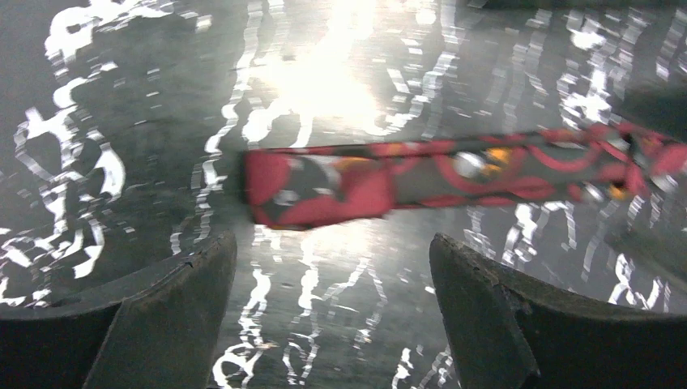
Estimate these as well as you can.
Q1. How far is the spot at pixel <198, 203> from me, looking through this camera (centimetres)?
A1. 21.9 centimetres

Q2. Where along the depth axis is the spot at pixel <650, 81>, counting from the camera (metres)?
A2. 0.296 metres

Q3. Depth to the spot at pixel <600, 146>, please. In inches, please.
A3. 11.4 inches

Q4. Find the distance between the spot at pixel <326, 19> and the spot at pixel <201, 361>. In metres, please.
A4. 0.198 metres

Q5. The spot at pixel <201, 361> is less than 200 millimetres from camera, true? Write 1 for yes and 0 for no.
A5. 1

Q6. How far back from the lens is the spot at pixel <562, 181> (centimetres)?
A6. 28.0 centimetres

